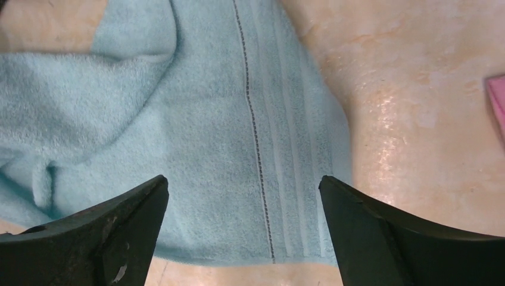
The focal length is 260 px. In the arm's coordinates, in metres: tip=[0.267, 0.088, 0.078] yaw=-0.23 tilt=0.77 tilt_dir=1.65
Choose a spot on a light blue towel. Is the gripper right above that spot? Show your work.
Light blue towel: pixel (197, 103)
Where the gripper would land: (269, 158)
Error right in the picture ≈ -0.064 m
Error up in the picture ≈ 0.044 m
Picture right, in the arm's axes = (cos(yaw), sin(yaw)) = (cos(-0.23), sin(-0.23)) = (0.974, -0.228)
Picture up, in the arm's axes = (-sin(yaw), cos(yaw)) = (0.228, 0.974)
Move = error right × picture right + error up × picture up = -0.064 × (0.974, -0.228) + 0.044 × (0.228, 0.974) = (-0.052, 0.057) m
New position = tip + move = (0.267, 0.088) + (-0.052, 0.057) = (0.215, 0.145) m
Length of the move = √((-0.052)² + 0.057²) = 0.077 m
Lined up (within 0.02 m)? 0.077 ≥ 0.02, so no
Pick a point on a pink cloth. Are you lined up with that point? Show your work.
Pink cloth: pixel (491, 84)
Where the gripper would land: (269, 158)
Error right in the picture ≈ 0.141 m
Error up in the picture ≈ 0.057 m
Picture right, in the arm's axes = (cos(yaw), sin(yaw)) = (cos(-0.23), sin(-0.23)) = (0.974, -0.228)
Picture up, in the arm's axes = (-sin(yaw), cos(yaw)) = (0.228, 0.974)
Move = error right × picture right + error up × picture up = 0.141 × (0.974, -0.228) + 0.057 × (0.228, 0.974) = (0.150, 0.023) m
New position = tip + move = (0.267, 0.088) + (0.150, 0.023) = (0.417, 0.111) m
Length of the move = √(0.150² + 0.023²) = 0.152 m
Lined up (within 0.02 m)? 0.152 ≥ 0.02, so no
